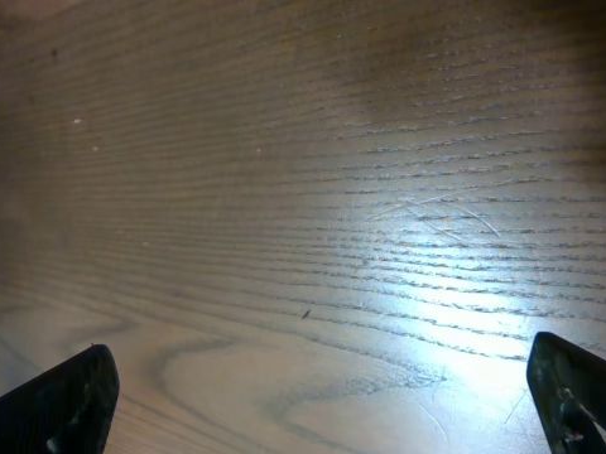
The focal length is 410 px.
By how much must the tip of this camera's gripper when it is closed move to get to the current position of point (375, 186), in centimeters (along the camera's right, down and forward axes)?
(2.6, -5.0, 6.0)

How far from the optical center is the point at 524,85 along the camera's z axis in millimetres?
122

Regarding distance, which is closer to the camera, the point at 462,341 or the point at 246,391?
the point at 462,341

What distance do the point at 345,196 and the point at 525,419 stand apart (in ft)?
0.374

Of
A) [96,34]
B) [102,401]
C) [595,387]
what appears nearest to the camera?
[595,387]

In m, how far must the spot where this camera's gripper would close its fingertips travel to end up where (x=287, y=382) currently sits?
0.130

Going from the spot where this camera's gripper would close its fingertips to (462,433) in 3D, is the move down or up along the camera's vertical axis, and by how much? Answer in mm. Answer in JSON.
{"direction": "down", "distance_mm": 55}

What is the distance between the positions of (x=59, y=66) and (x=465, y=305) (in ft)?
0.747

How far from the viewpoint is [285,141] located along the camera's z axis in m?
0.167

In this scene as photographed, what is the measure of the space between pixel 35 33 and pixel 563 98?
9.63 inches

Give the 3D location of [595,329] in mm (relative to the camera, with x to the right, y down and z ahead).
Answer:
(100, 35, 136)

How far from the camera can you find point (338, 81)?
0.486 ft

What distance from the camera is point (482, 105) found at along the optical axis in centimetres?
12.9

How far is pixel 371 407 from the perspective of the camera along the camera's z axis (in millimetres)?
195

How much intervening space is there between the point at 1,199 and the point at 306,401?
24.8 centimetres

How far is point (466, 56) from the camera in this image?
0.126 m

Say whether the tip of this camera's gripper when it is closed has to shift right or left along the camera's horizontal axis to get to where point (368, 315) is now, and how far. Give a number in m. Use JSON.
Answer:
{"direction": "right", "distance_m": 0.026}

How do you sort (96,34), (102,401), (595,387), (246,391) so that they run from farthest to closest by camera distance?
(246,391) > (96,34) > (102,401) > (595,387)

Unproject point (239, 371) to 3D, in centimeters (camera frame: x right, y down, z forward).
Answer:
(-3.6, 8.1, 23.1)

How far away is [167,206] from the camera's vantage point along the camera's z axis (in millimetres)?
212

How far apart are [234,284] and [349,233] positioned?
7.2 centimetres

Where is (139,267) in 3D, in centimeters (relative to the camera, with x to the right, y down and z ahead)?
(-9.5, 2.4, 24.0)

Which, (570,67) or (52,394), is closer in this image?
(52,394)

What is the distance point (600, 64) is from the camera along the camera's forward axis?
112 millimetres

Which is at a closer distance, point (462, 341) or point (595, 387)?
point (595, 387)

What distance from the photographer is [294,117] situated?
0.529 ft

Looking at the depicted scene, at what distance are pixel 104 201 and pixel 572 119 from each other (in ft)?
0.741
